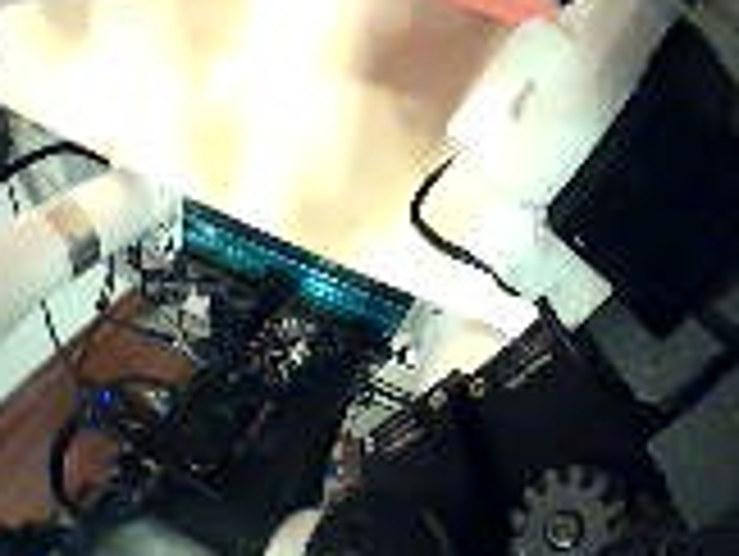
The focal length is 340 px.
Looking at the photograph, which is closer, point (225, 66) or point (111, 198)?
point (225, 66)

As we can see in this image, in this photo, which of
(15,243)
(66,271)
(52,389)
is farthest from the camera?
(52,389)

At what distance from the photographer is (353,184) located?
0.951 feet

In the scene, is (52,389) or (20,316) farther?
(52,389)

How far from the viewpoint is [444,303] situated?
34.5cm

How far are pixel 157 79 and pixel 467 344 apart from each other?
404 millimetres

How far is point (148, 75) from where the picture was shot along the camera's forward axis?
0.261 metres

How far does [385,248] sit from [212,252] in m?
0.267

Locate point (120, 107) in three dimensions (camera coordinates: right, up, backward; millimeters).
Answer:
(-278, 181, -290)

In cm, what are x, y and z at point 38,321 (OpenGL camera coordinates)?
(-156.4, -30.7, -122.6)

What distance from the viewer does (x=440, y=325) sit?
36.9 cm

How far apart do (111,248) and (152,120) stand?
0.161m

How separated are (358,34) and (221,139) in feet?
0.539

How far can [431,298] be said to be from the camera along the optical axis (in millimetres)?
345

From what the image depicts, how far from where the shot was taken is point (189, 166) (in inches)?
12.45

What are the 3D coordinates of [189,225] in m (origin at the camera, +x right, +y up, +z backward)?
(-0.245, 0.064, -0.427)

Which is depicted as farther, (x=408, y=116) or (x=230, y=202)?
(x=230, y=202)

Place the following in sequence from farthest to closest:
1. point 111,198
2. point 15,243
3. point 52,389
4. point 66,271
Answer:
1. point 52,389
2. point 111,198
3. point 66,271
4. point 15,243

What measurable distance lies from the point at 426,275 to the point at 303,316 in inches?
8.30

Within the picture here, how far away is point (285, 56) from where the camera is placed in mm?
233

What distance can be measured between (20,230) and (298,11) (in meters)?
0.337

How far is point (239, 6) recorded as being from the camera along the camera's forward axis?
0.211 m

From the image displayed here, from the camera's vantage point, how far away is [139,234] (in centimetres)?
37.5
